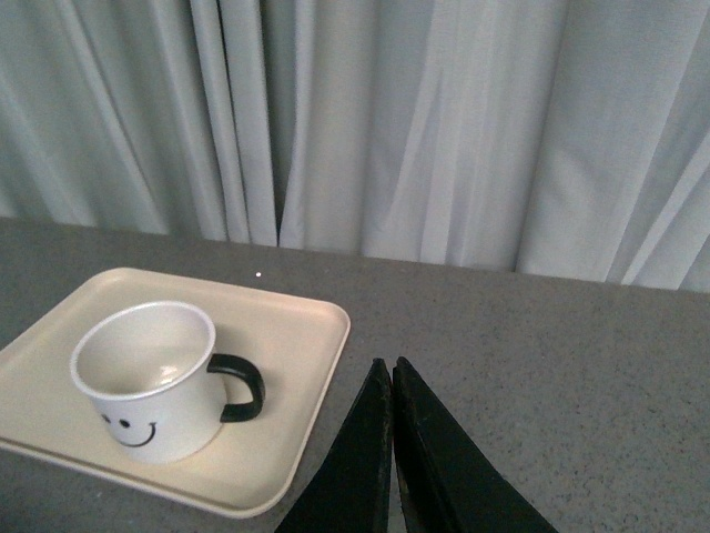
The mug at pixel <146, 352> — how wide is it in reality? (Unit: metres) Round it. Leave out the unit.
0.09
